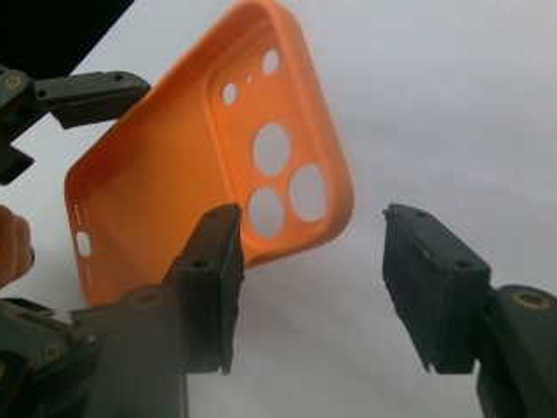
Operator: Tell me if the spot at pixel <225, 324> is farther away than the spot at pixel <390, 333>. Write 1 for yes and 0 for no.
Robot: 0
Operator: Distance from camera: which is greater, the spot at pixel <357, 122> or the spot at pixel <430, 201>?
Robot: spot at pixel <357, 122>
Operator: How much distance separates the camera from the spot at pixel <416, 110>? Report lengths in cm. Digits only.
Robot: 22
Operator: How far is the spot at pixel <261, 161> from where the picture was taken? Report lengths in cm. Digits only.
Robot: 13
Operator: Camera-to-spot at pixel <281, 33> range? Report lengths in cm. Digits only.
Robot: 11
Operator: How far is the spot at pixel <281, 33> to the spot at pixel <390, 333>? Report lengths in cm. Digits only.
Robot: 14
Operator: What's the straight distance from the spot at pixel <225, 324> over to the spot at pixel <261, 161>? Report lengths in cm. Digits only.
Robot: 7
